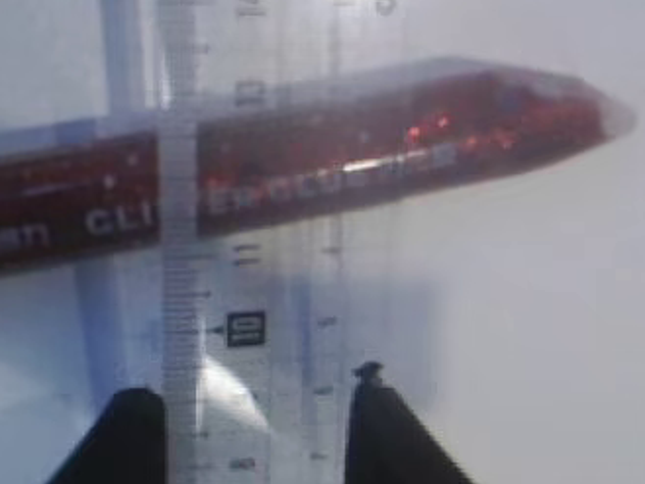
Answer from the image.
**Question:** I'd like to know the distance between the red glitter glue pen @ (202, 187) and the surface at (524, 85). Report lengths in cm. Answer in JSON.
**Answer:** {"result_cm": 4}

**Question:** distance from the surface at (302, 236) to the surface at (463, 435)? Report lengths in cm. Answer in JSON.
**Answer:** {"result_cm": 4}

**Question:** closest to cam between the surface at (463, 435) and the surface at (302, 236)? Answer in JSON.
**Answer:** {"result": "surface at (302, 236)"}

**Question:** Who is nearer to the camera, the surface at (640, 271) or the surface at (61, 173)? Answer in JSON.
**Answer:** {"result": "surface at (61, 173)"}

**Question:** Depth estimate for the surface at (524, 85), please. Report lengths in cm. Answer in JSON.
**Answer:** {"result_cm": 12}

